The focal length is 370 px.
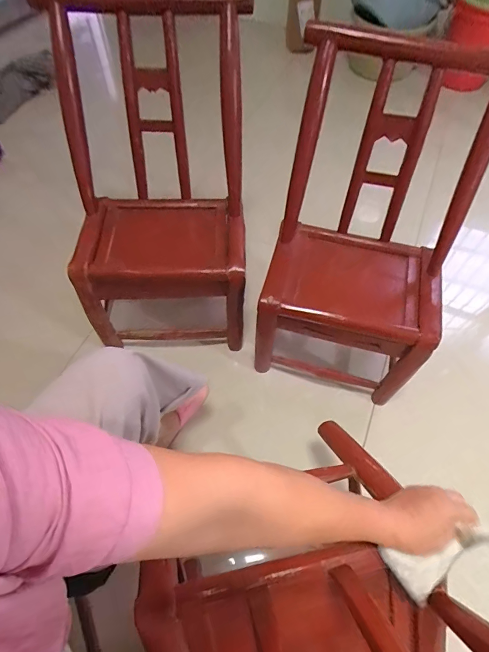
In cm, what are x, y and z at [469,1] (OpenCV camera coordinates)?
(96.3, -137.9, 168.8)

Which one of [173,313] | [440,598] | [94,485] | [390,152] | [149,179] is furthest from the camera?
[173,313]

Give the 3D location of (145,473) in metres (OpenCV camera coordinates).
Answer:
(-0.066, 0.098, 0.237)

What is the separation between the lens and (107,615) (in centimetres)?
65.1

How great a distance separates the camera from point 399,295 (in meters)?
0.803

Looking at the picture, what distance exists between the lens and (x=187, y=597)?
39.6 cm

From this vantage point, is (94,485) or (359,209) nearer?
(94,485)

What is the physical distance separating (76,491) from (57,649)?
0.148 metres

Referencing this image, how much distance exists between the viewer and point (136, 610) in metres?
0.381

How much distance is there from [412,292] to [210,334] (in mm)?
501

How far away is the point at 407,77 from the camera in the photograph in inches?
26.63

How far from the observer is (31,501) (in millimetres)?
180

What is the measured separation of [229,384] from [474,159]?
72.5cm

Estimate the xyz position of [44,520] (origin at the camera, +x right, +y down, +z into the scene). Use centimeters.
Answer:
(-10.4, 10.1, 18.4)

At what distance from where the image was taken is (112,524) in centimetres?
20.1

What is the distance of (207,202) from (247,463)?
0.737m

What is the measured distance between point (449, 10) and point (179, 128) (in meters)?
1.629

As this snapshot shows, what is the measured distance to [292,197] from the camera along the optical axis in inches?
31.14

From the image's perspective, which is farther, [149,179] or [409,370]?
[149,179]

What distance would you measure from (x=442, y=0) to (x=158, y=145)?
1633 mm

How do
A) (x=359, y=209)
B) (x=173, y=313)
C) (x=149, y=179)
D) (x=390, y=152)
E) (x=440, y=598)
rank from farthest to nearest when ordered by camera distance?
1. (x=173, y=313)
2. (x=149, y=179)
3. (x=359, y=209)
4. (x=390, y=152)
5. (x=440, y=598)

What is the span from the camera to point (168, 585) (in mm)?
392

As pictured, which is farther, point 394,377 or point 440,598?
point 394,377
